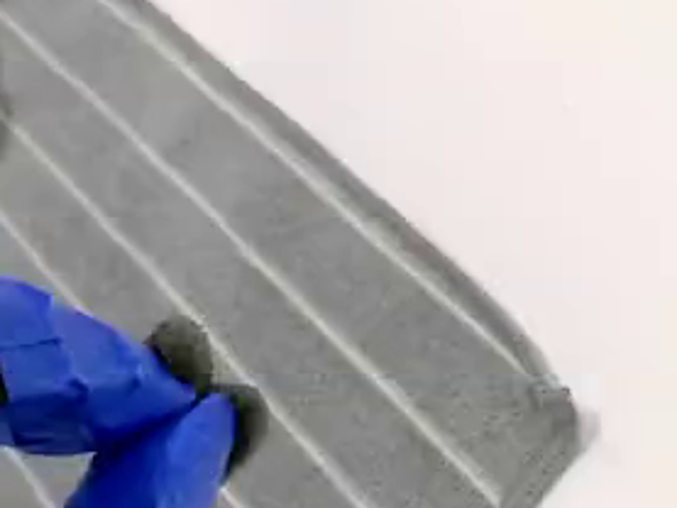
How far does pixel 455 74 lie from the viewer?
0.261 metres

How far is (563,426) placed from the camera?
8.95 inches

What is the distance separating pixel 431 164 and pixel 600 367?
6.3 cm

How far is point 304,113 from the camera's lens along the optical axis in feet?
0.932

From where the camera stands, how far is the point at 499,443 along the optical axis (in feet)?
0.761

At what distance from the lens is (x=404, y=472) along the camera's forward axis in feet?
0.793

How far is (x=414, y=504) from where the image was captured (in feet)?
0.785

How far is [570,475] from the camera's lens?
0.231 meters

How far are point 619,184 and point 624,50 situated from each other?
0.093 ft

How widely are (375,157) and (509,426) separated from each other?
0.076 m

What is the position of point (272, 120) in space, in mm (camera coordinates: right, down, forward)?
(-17, -34, 279)

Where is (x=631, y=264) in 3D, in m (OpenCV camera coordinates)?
(0.060, 0.002, 0.231)

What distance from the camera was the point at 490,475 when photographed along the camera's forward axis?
9.11 inches

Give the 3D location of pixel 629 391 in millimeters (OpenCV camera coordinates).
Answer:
(59, 28, 226)

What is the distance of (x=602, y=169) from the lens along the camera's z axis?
0.237 meters
